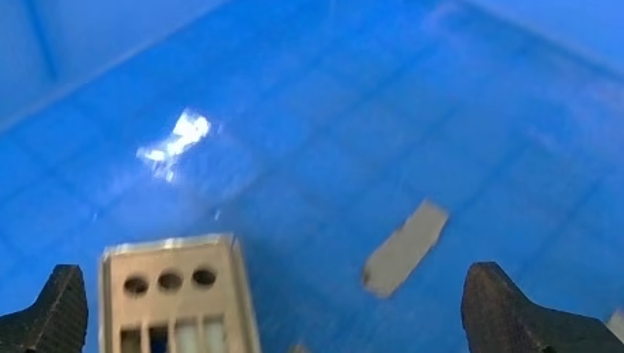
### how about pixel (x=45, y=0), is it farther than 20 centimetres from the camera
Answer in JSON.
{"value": true}

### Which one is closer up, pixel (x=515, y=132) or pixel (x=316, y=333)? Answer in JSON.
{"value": "pixel (x=316, y=333)"}

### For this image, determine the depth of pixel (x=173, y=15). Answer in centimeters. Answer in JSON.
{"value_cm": 31}

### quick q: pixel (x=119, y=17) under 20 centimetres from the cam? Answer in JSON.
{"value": false}

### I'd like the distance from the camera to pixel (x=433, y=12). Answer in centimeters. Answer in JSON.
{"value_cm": 34}

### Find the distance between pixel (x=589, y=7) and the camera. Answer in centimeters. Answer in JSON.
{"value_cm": 30}

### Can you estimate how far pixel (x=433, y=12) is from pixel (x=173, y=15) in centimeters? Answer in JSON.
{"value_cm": 14}

